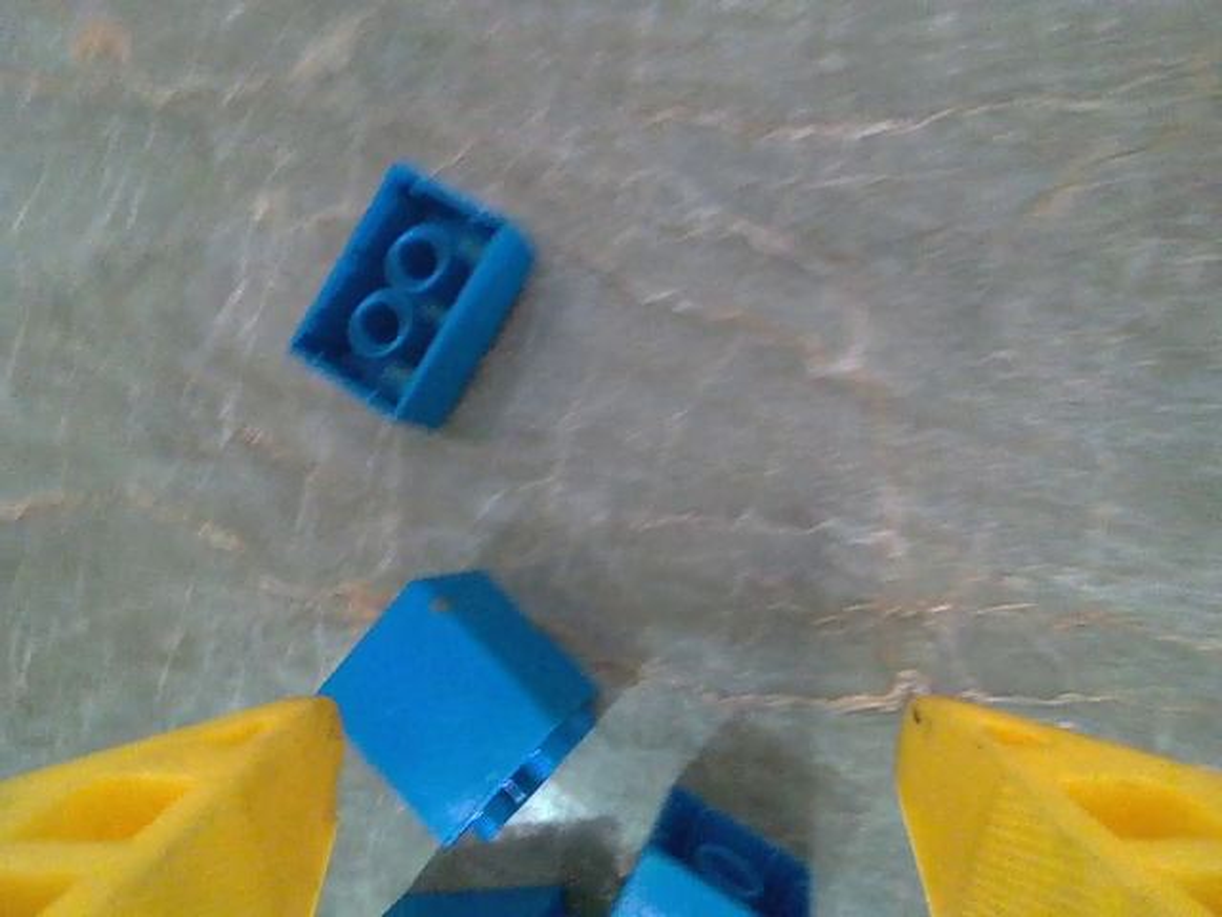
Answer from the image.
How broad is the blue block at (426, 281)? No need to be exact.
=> 4 cm
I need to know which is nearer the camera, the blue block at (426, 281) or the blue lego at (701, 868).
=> The blue lego
